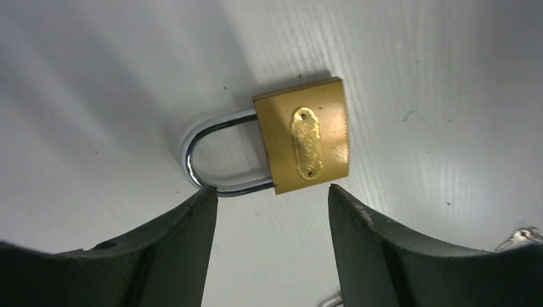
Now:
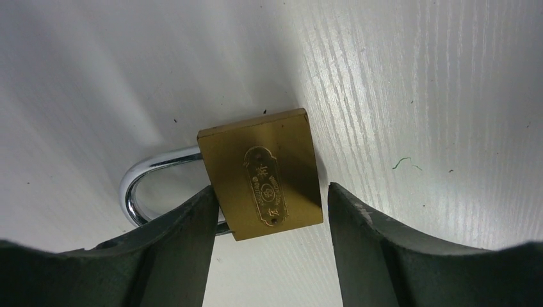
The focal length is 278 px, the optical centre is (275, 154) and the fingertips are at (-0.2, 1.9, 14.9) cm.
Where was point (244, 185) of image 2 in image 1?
[289, 141]
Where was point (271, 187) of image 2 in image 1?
[312, 143]
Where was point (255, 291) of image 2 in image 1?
[289, 242]
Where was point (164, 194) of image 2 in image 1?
[217, 154]
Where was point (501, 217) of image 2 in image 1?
[489, 161]
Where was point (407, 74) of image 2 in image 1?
[414, 38]
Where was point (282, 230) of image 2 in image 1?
[316, 183]
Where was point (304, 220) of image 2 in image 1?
[334, 174]
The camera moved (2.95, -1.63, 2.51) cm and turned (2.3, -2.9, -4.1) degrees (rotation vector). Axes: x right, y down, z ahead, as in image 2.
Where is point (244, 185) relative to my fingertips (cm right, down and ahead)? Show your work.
Same point in image 1: (289, 141)
Lens distortion: small
Without the rotation = (289, 141) rotated by (-2.3, 2.9, 4.1) degrees = (304, 154)
Shift in x = 304 - 244 = 60 px
Pixels from centre = 304 - 275 = 29 px
Depth = (focal length · move right - pixels from centre · move ahead) / shift = (278 · 2.95 - 29 · 2.51) / 60 = (820.1 - 72.79) / 60 = 747.31 / 60 = 12.5 cm
Right of the camera = (x - centre x) · depth / focal length = (244 - 275) · 12.5 / 278 = -1.4 cm
Down from the camera = (y - centre y) · depth / focal length = (185 - 154) · 12.5 / 278 = 1.4 cm
Offset = (right, down, depth) - fingertips = (-1.4, 1.4, 12.5) - (-0.2, 1.9, 14.9) = (-1.2, -0.5, -2.4) cm
Between the fingers? no
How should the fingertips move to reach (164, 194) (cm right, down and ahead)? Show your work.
Same point in image 1: (217, 154)
Lens distortion: small
Without the rotation = (217, 154) rotated by (-2.3, 2.9, 4.1) degrees = (231, 161)
Shift in x = 231 - 164 = 67 px
Pixels from centre = 231 - 275 = -44 px
Depth = (focal length · move right - pixels from centre · move ahead) / shift = (278 · 2.95 - (-44) · 2.51) / 67 = (820.1 - (-110.44)) / 67 = 930.54 / 67 = 13.9 cm
Right of the camera = (x - centre x) · depth / focal length = (164 - 275) · 13.9 / 278 = -5.6 cm
Down from the camera = (y - centre y) · depth / focal length = (194 - 154) · 13.9 / 278 = 2.0 cm
Offset = (right, down, depth) - fingertips = (-5.6, 2.0, 13.9) - (-0.2, 1.9, 14.9) = (-5.4, 0.1, -1.0) cm
Between the fingers? no
